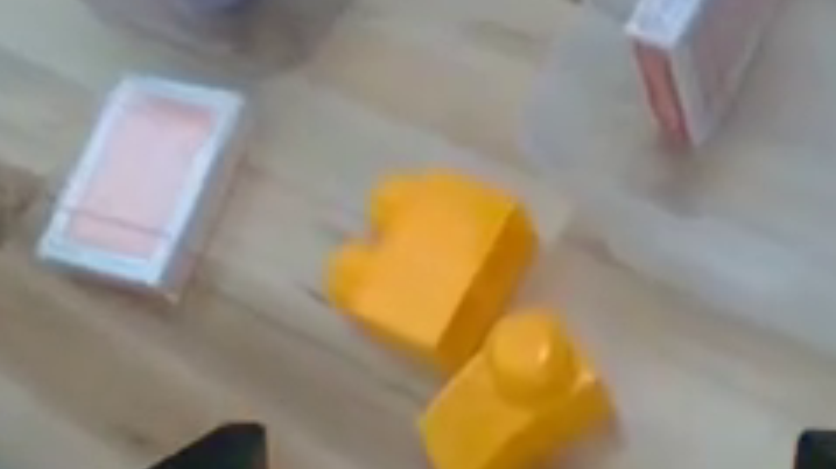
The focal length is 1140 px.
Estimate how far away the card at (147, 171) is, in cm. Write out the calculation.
Actual span ≈ 9.3 cm
Opposite edges: (103, 276), (187, 80)
Span in pixels = √((187 - 103)² + (276 - 80)²) = 213 px
Depth = focal length · actual span / span in pixels = 1140 · 9.3 / 213 = 49.8 cm
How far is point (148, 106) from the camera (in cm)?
49.4
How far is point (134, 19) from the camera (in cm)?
54.3
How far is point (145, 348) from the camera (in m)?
0.469
